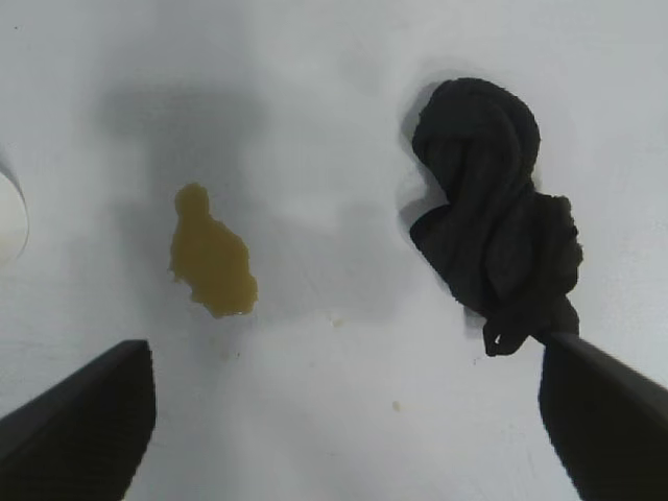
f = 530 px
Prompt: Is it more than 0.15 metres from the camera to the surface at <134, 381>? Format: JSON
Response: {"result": false}

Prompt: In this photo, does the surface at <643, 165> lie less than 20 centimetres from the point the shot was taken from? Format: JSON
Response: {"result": false}

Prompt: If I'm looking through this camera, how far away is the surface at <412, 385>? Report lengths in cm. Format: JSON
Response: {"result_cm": 26.9}

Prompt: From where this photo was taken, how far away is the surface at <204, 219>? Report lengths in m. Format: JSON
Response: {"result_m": 0.294}

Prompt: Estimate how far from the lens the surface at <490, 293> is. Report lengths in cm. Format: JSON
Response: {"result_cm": 24.0}

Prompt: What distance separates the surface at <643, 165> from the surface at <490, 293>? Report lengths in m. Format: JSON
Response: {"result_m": 0.092}

